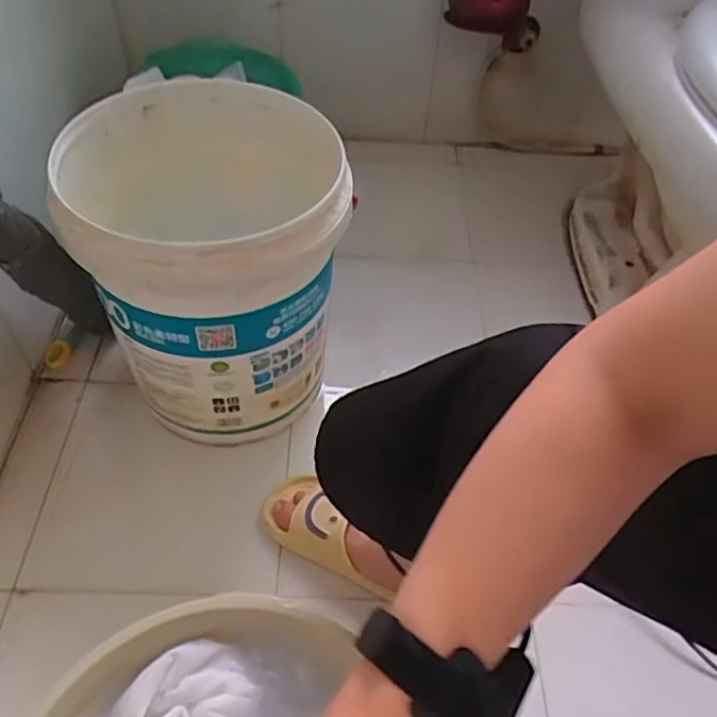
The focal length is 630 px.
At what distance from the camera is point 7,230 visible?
2.153 feet

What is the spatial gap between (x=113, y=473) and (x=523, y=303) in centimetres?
80.2

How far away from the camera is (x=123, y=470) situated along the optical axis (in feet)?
2.984

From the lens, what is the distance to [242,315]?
25.90 inches

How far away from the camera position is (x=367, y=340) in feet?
4.476

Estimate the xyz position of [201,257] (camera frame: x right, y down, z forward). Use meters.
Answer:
(-0.144, -0.092, 0.577)

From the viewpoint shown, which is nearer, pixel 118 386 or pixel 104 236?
pixel 104 236

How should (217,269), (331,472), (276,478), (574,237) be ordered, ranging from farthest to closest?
(574,237), (276,478), (217,269), (331,472)

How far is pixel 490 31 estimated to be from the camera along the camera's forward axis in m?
1.045

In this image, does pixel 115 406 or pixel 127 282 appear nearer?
pixel 127 282

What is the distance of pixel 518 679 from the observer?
317mm

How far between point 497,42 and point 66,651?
110.4 centimetres

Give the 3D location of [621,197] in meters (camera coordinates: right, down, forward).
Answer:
(0.503, -0.308, 1.196)

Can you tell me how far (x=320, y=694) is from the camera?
23.20 inches

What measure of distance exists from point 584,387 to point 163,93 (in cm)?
64.3

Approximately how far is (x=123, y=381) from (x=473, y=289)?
65.5 centimetres

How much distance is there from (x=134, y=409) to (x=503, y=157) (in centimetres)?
90.6

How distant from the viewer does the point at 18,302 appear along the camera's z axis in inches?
31.53

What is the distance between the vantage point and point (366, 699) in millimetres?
286

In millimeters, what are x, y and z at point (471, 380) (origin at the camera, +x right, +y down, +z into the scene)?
(72, 14, 398)

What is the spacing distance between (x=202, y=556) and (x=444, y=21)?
93.9cm

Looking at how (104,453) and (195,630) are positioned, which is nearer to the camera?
(195,630)

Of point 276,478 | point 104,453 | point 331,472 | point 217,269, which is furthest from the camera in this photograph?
point 276,478
